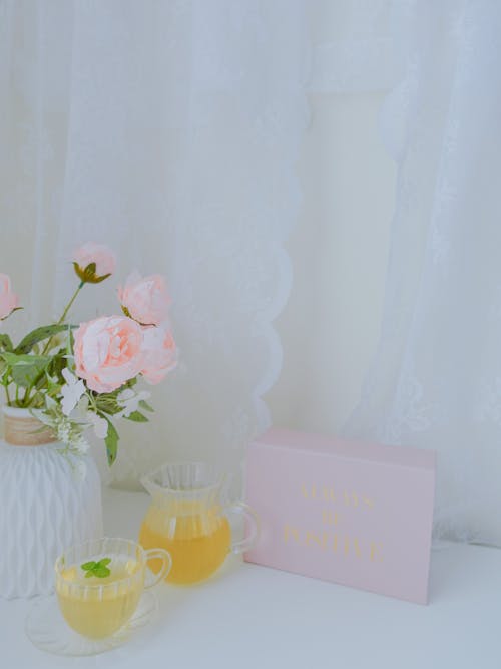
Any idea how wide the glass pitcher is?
13.0 centimeters.
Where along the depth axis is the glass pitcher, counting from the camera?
107.6 centimeters.
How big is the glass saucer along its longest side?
12.8 centimeters.
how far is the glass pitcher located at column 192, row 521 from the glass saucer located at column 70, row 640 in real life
18.5 centimeters.
